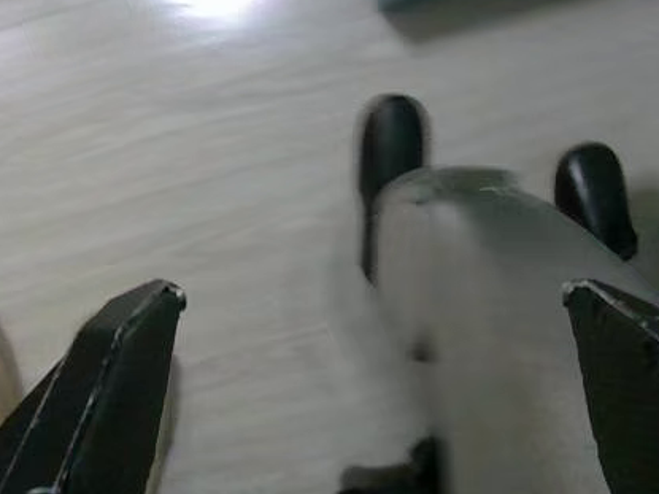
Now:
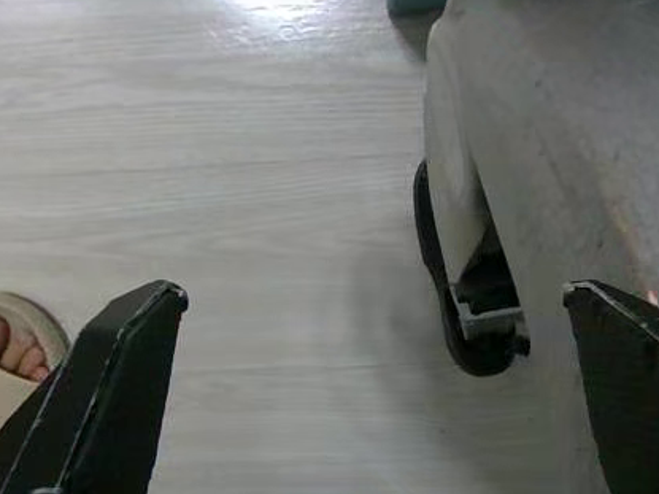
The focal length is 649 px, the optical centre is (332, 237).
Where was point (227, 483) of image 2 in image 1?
[321, 431]
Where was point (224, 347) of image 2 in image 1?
[294, 319]
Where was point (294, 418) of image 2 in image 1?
[362, 363]
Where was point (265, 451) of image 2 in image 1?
[346, 396]
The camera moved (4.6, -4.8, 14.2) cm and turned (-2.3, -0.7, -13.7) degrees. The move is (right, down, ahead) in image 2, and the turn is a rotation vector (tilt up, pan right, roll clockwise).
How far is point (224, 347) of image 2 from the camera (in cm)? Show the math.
In image 1: (294, 319)
Lens distortion: small
Without the rotation = (294, 319) rotated by (2.3, 0.7, 13.7) degrees = (287, 283)
Disparity in y = 283 - 347 = -64 px
Pixels from centre = 283 - 237 = 46 px
Depth = (focal length · move down - pixels from centre · move ahead) / disparity = (649 · (-4.8) - 46 · 14.2) / (-64) = (-3115.2 - 653.2) / (-64) = -3768.4 / (-64) = 58.9 cm
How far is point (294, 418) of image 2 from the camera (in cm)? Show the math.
In image 1: (362, 363)
Lens distortion: small
Without the rotation = (362, 363) rotated by (2.3, 0.7, 13.7) degrees = (342, 341)
Disparity in y = 341 - 418 = -77 px
Pixels from centre = 341 - 237 = 104 px
Depth = (focal length · move down - pixels from centre · move ahead) / disparity = (649 · (-4.8) - 104 · 14.2) / (-77) = (-3115.2 - 1476.8) / (-77) = -4592 / (-77) = 59.6 cm
